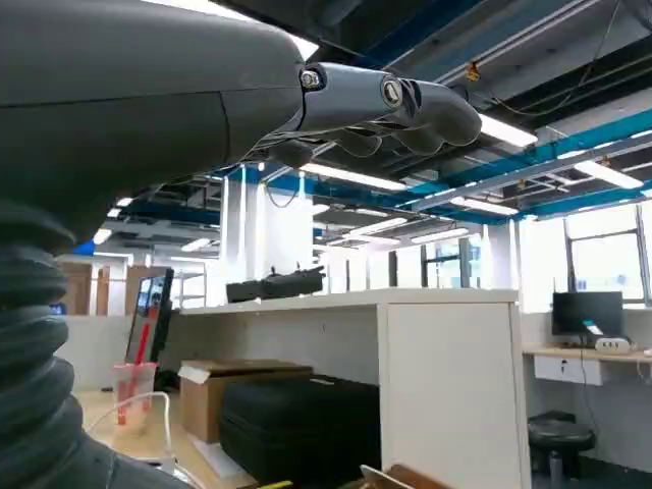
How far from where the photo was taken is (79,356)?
4.760 feet

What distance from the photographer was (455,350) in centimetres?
44.7

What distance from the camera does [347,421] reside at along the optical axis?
58.2cm

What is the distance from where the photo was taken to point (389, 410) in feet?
1.321
